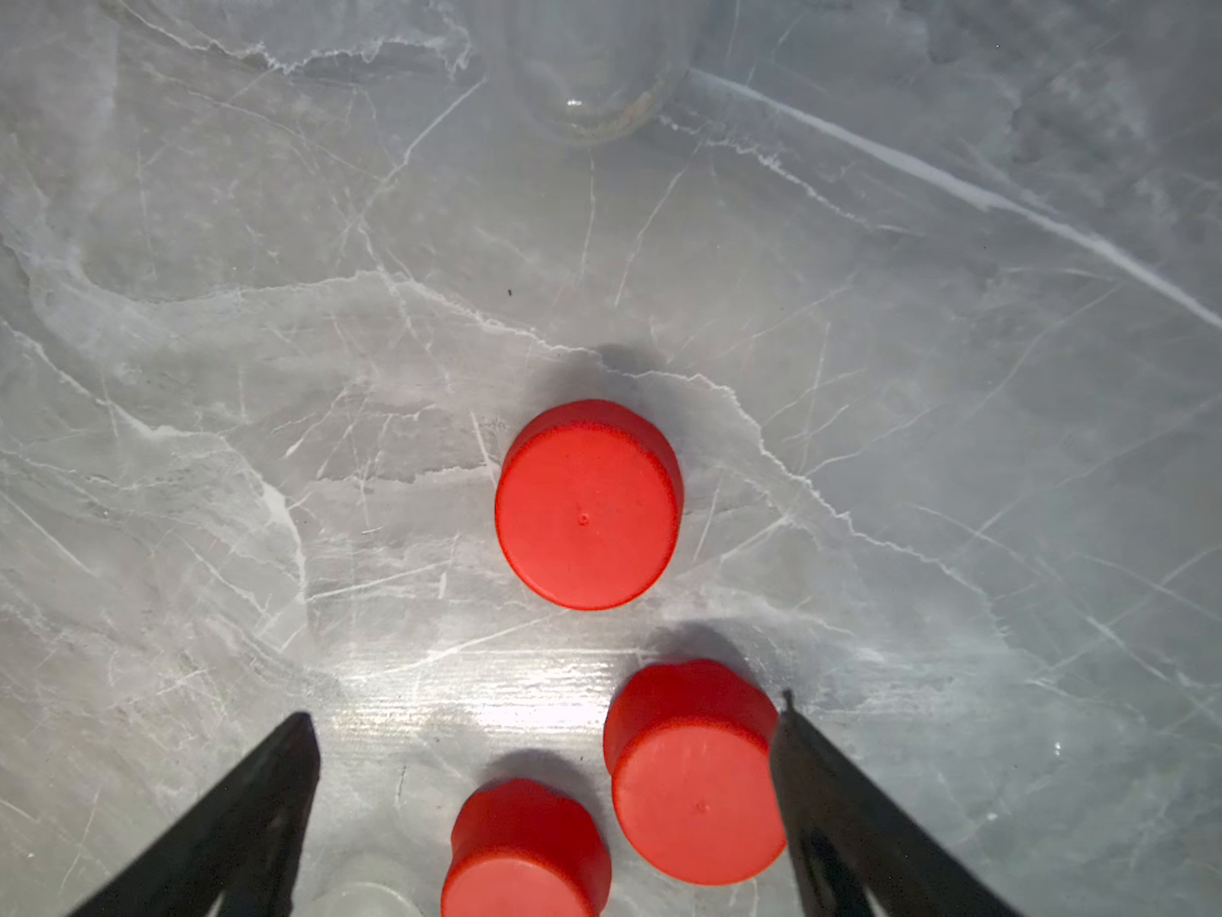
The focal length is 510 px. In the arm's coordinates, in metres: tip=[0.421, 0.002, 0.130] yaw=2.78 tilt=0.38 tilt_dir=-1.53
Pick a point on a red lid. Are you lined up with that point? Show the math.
Red lid: at (587, 504)
Where the gripper would land: (585, 570)
Offset right in the image ≈ 0.000 m
Offset up in the image ≈ 0.022 m
Image right, in the arm's axes = (cos(yaw), sin(yaw)) = (cos(2.78), sin(2.78)) = (-0.935, 0.354)
Image up, in the arm's axes = (-sin(yaw), cos(yaw)) = (-0.354, -0.935)
Move = offset right × image right + offset up × image up = 0.000 × (-0.935, 0.354) + 0.022 × (-0.354, -0.935) = (-0.008, -0.021) m
New position = tip + move = (0.421, 0.002) + (-0.008, -0.021) = (0.413, -0.019) m
Length of the move = √((-0.008)² + (-0.021)²) = 0.022 m
Lined up (within 0.02 m)? 0.022 ≥ 0.02, so no
